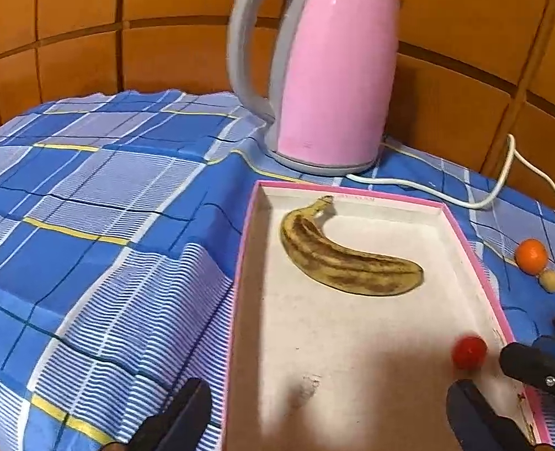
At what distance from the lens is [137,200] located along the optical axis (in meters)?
0.33

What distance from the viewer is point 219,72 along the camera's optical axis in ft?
1.91

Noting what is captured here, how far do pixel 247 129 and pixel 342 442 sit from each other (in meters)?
0.39

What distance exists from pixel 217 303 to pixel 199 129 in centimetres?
31.5

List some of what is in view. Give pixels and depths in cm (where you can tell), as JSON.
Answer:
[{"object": "spotted banana", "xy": [345, 260], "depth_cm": 23.4}, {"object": "pink-rimmed white tray", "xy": [242, 288]}, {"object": "small red tomato", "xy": [468, 353], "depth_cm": 18.2}, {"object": "pink kettle", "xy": [326, 68], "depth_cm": 31.4}]

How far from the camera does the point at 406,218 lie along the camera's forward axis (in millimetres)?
315

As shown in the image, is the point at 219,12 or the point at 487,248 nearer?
the point at 487,248

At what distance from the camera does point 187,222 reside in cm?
30.6

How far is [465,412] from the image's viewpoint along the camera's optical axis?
0.254ft

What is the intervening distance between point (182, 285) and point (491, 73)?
19.43 inches

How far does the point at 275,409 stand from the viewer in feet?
0.56

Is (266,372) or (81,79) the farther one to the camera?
(81,79)

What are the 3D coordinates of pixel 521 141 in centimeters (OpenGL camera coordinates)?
(37.4, 15.4, -42.7)

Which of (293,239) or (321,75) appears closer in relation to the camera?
(293,239)

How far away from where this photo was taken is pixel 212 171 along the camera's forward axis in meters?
0.37

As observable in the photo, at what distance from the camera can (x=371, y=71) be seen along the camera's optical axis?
32.0 centimetres

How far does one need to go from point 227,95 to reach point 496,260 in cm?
51.2

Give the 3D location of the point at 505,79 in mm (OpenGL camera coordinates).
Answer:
(321, 238, -389)
